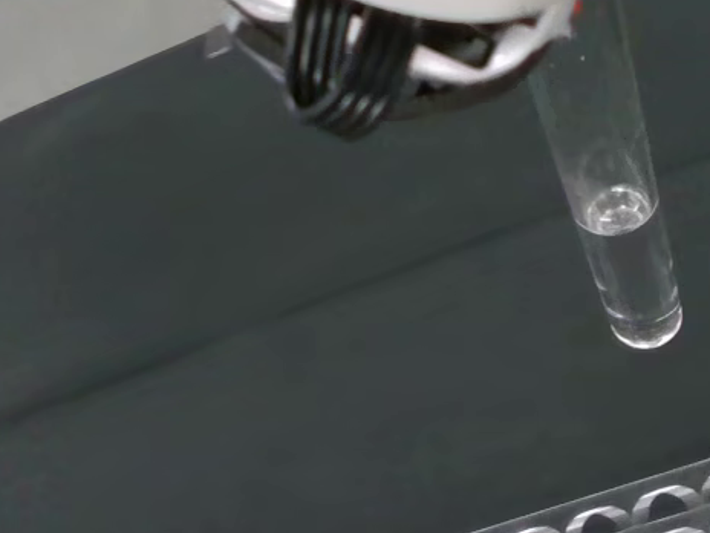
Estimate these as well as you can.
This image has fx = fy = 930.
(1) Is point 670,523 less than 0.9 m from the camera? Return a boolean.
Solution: true
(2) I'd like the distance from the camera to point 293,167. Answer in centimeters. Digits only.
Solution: 62.6
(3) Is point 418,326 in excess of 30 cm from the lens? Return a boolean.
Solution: true
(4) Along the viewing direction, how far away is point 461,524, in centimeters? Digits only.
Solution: 41.8
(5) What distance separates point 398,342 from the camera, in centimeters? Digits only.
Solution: 49.8
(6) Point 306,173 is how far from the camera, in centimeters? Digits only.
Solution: 61.6
